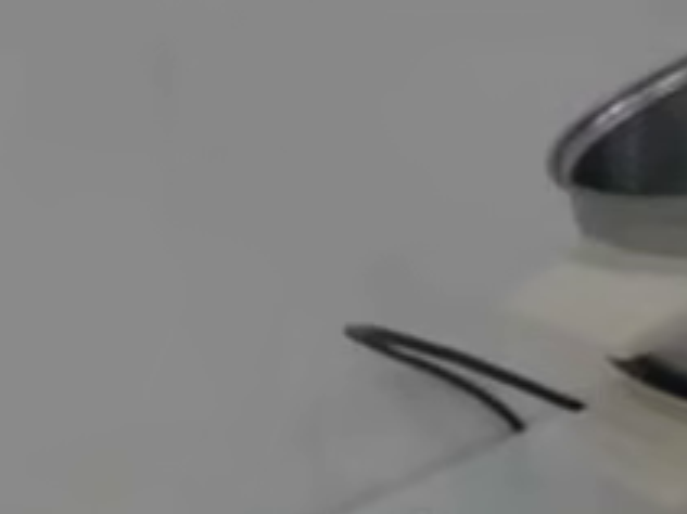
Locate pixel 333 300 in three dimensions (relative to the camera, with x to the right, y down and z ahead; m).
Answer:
(-0.009, 0.027, 0.665)

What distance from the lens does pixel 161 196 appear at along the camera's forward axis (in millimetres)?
608

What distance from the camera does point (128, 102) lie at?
592mm

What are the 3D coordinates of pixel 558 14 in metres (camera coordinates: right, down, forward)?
(0.125, -0.147, 0.699)

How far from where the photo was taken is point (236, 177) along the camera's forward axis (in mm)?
627

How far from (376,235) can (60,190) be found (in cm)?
19.7

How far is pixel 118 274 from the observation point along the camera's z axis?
603 millimetres

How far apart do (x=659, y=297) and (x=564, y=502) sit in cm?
33.3

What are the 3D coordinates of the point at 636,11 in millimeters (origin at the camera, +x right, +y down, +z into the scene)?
(175, -152, 719)

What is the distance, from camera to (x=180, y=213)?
61.5 cm

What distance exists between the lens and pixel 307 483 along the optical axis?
26.67 inches

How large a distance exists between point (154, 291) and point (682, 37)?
373mm

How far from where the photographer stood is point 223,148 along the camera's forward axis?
621 millimetres

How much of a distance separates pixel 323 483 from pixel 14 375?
0.692ft

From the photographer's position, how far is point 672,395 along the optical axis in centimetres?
39.2

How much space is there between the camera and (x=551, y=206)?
721 mm

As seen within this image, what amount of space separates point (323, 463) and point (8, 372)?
0.688 ft
